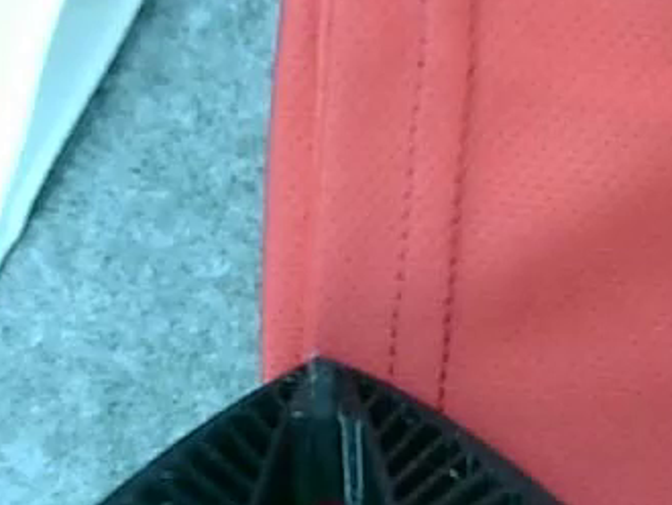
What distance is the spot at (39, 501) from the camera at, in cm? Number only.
13.1

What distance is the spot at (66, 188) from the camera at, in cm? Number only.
12.5

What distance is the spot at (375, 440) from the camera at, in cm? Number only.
10.7

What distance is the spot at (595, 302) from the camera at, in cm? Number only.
11.9

